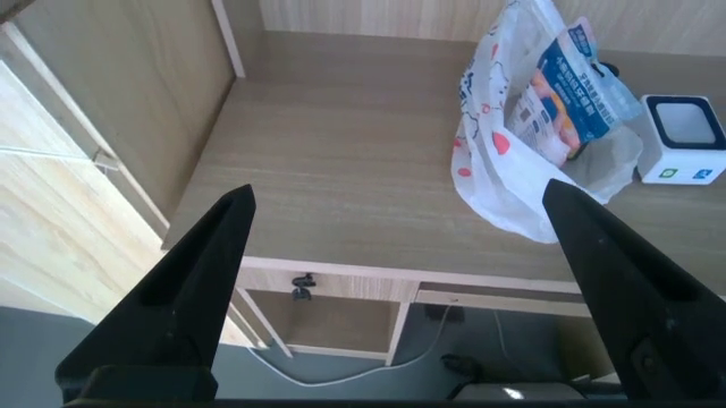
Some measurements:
Compare the depth of the spot at pixel (673, 56) and the bag at (512, 170). Which is farther? -> The spot at pixel (673, 56)
How far into the scene is the spot at pixel (506, 151), counting from the camera? -> 41.0 cm
Guess how far the spot at pixel (387, 286) is from the lens. -> 50.2 cm
What distance separates the spot at pixel (490, 342) from the camera? -> 104.3 cm
Determine whether the spot at pixel (154, 240) is located at a distance greater than 70 cm from the camera. Return a boolean. -> False
Depth estimate for the spot at pixel (405, 186), please. -> 48.5 cm
I'd like the distance from the camera to the spot at pixel (279, 188). -> 48.3 cm
